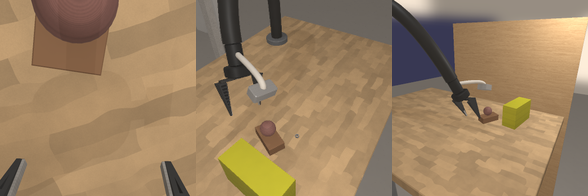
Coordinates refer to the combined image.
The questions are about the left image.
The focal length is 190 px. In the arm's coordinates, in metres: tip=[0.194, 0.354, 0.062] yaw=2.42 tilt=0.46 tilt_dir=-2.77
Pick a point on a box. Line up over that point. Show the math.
Box: at (67, 52)
Spot straight below the gripper: (85, 128)
Error right in the image ≈ -0.011 m
Error up in the image ≈ 0.064 m
Image right, in the arm's axes = (cos(yaw), sin(yaw)) = (cos(2.42), sin(2.42)) = (-0.751, 0.661)
Image up, in the arm's axes = (-sin(yaw), cos(yaw)) = (-0.661, -0.751)
Move = error right · image right + error up · image up = -0.011 · (-0.751, 0.661) + 0.064 · (-0.661, -0.751) = (-0.034, -0.055) m
Target = tip + move = (0.194, 0.354) + (-0.034, -0.055) = (0.160, 0.299) m
Length of the move = √((-0.034)² + (-0.055)²) = 0.065 m
Already lined up (within 0.02 m)? 0.065 ≥ 0.02, so no
